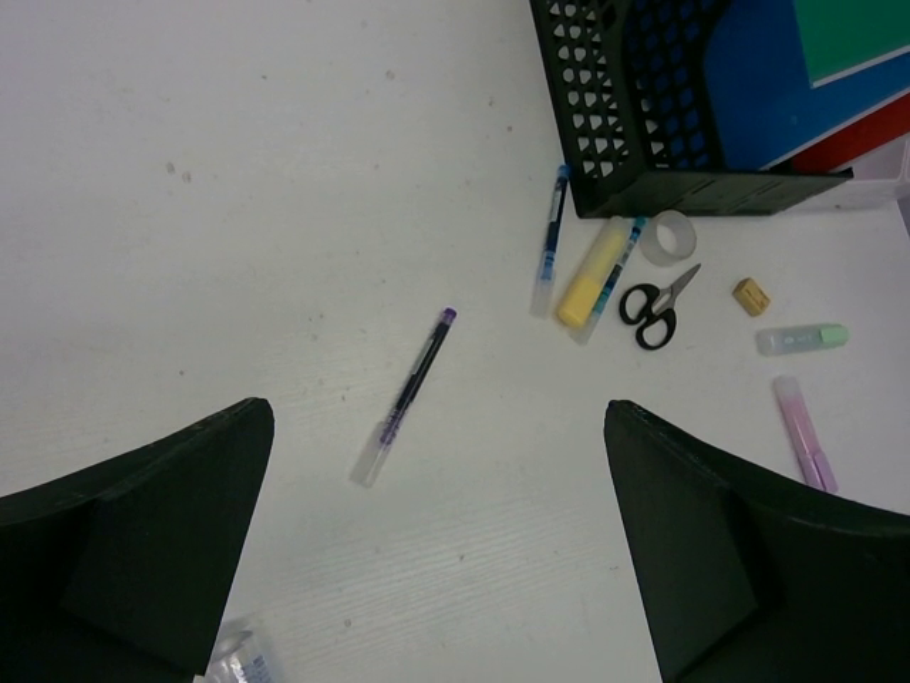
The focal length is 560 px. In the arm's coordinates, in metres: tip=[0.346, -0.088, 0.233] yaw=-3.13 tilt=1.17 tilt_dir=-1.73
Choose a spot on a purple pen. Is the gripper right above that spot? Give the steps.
Purple pen: pixel (371, 461)
Spot straight below the gripper: (314, 459)
Gap right in the picture ≈ 0.038 m
Gap up in the picture ≈ 0.000 m
Picture right, in the arm's axes = (cos(yaw), sin(yaw)) = (cos(-3.13), sin(-3.13)) = (-1.000, -0.012)
Picture up, in the arm's axes = (-sin(yaw), cos(yaw)) = (0.012, -1.000)
Move = gap right * picture right + gap up * picture up = 0.038 * (-1.000, -0.012) + 0.000 * (0.012, -1.000) = (-0.038, 0.000) m
Goal = tip + move = (0.346, -0.088) + (-0.038, 0.000) = (0.308, -0.088) m
Length of the move = sqrt((-0.038)^2 + 0.000^2) = 0.038 m
Lined up (within 0.02 m)? 0.038 >= 0.02, so no
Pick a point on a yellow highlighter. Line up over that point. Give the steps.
Yellow highlighter: pixel (579, 299)
Spot straight below the gripper: (314, 459)
Gap right in the picture ≈ 0.197 m
Gap up in the picture ≈ 0.128 m
Picture right, in the arm's axes = (cos(yaw), sin(yaw)) = (cos(-3.13), sin(-3.13)) = (-1.000, -0.012)
Picture up, in the arm's axes = (-sin(yaw), cos(yaw)) = (0.012, -1.000)
Move = gap right * picture right + gap up * picture up = 0.197 * (-1.000, -0.012) + 0.128 * (0.012, -1.000) = (-0.195, -0.130) m
Goal = tip + move = (0.346, -0.088) + (-0.195, -0.130) = (0.151, -0.218) m
Length of the move = sqrt((-0.195)^2 + (-0.130)^2) = 0.234 m
Lined up before the move (within 0.02 m)? 0.234 >= 0.02, so no
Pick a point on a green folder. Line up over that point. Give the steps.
Green folder: pixel (850, 36)
Spot straight below the gripper: (314, 459)
Gap right in the picture ≈ 0.271 m
Gap up in the picture ≈ 0.241 m
Picture right, in the arm's axes = (cos(yaw), sin(yaw)) = (cos(-3.13), sin(-3.13)) = (-1.000, -0.012)
Picture up, in the arm's axes = (-sin(yaw), cos(yaw)) = (0.012, -1.000)
Move = gap right * picture right + gap up * picture up = 0.271 * (-1.000, -0.012) + 0.241 * (0.012, -1.000) = (-0.268, -0.244) m
Goal = tip + move = (0.346, -0.088) + (-0.268, -0.244) = (0.078, -0.332) m
Length of the move = sqrt((-0.268)^2 + (-0.244)^2) = 0.362 m
Lined up before the move (within 0.02 m)? 0.362 >= 0.02, so no
